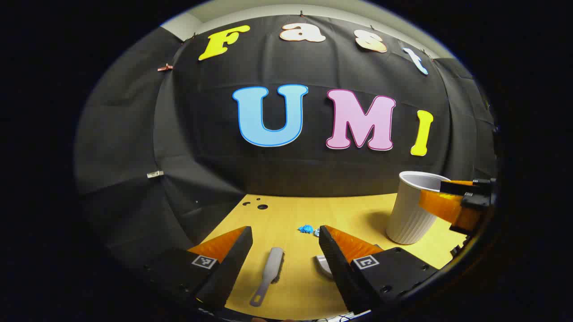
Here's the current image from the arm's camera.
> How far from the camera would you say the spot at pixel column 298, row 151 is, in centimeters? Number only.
64.9
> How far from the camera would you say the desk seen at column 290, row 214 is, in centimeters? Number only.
59.4
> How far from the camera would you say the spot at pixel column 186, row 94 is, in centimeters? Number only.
53.3
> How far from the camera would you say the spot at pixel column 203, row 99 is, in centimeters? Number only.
55.2
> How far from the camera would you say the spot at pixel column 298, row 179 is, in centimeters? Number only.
70.7
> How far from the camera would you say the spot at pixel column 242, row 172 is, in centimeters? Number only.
71.3
